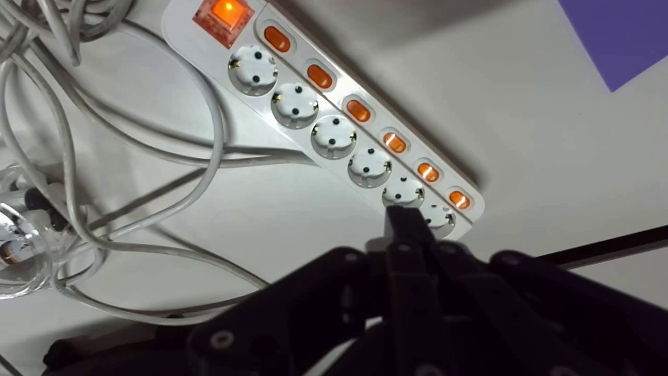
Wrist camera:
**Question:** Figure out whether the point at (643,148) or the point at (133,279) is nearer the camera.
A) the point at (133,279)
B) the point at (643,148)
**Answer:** B)

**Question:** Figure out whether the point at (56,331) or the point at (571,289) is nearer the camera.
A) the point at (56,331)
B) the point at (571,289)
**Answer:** B)

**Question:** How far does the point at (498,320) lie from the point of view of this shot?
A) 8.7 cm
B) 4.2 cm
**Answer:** A)

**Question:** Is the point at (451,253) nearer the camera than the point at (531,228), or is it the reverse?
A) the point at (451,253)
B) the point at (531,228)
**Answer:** A)

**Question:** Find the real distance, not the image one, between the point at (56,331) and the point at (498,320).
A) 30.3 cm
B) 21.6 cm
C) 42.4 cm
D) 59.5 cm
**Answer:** D)

